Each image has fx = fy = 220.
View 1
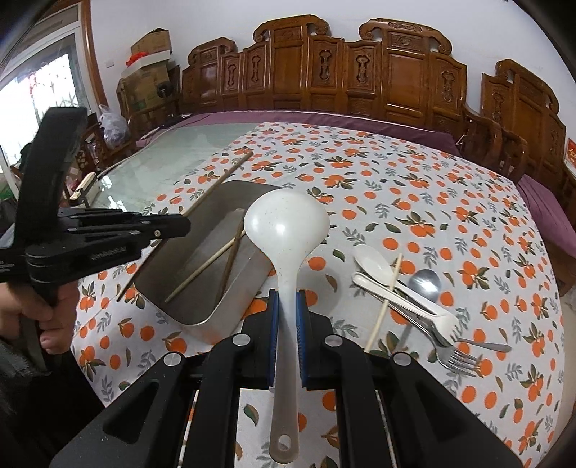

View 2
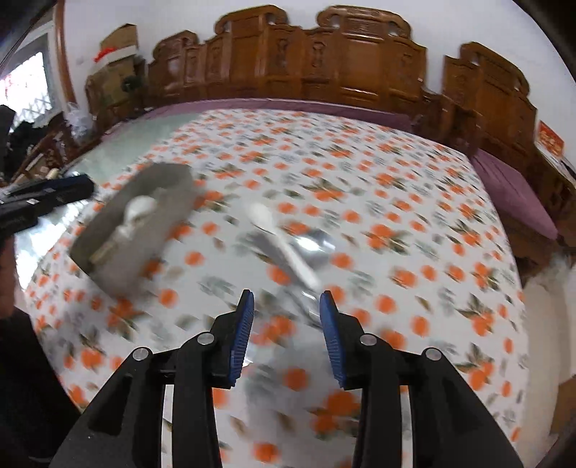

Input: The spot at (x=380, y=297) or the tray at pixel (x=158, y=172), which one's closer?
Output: The spot at (x=380, y=297)
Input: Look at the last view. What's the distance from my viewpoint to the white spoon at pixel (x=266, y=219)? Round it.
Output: 28 cm
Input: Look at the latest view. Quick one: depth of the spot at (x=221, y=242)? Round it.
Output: 26 cm
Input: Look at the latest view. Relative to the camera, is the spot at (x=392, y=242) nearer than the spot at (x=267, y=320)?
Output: No
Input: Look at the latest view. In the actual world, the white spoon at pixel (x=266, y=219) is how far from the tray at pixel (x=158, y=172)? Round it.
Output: 22 cm
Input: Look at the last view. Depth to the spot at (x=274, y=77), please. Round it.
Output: 105 cm
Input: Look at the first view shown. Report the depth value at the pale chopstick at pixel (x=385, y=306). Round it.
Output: 21 cm
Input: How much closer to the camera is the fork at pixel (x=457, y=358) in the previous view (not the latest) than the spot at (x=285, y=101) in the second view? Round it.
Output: 87 cm
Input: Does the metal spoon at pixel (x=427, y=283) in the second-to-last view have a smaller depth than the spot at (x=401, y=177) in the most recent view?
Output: Yes
